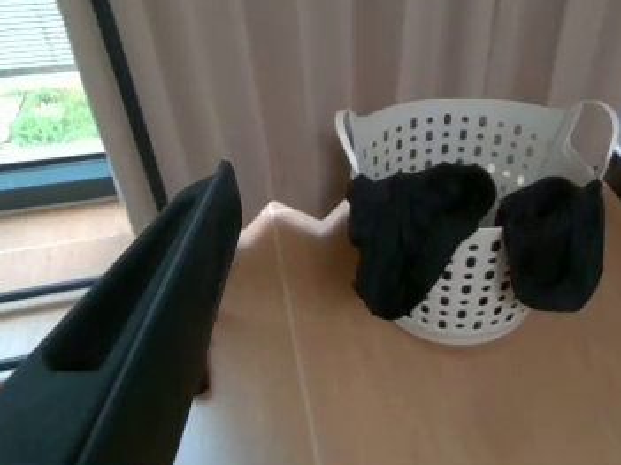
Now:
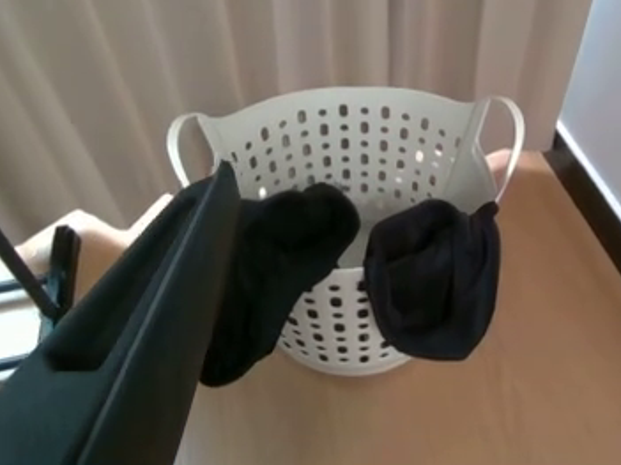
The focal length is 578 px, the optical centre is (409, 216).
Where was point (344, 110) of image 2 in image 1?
[447, 119]
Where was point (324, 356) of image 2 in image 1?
[443, 322]
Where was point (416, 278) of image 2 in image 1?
[544, 239]
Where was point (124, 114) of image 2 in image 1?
[257, 120]
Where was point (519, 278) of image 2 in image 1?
hidden
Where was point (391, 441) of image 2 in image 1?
[502, 397]
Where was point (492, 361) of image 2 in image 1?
[580, 335]
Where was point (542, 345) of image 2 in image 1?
out of view
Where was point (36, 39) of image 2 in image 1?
[204, 52]
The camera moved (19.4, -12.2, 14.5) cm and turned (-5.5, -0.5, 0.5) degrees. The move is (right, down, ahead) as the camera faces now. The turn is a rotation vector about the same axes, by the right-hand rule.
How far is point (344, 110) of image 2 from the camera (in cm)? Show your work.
Match in image 1: (447, 119)
Lens distortion: small
Without the rotation = (447, 119) rotated by (5.5, 0.5, -0.5) degrees = (452, 60)
Shift in x = 452 - 344 = 108 px
Pixels from centre = 452 - 409 = 43 px
Depth = (focal length × move right - pixels from centre × move ahead) / shift = (578 × 19.4 - 43 × 14.5) / 108 = (11213.2 - 623.5) / 108 = 10589.7 / 108 = 98.1 cm
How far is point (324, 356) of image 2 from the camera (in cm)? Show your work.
Match in image 1: (443, 322)
Lens distortion: small
Without the rotation = (443, 322) rotated by (5.5, 0.5, -0.5) degrees = (448, 265)
Shift in x = 448 - 324 = 124 px
Pixels from centre = 448 - 409 = 39 px
Depth = (focal length × move right - pixels from centre × move ahead) / shift = (578 × 19.4 - 39 × 14.5) / 124 = (11213.2 - 565.5) / 124 = 10647.7 / 124 = 85.9 cm
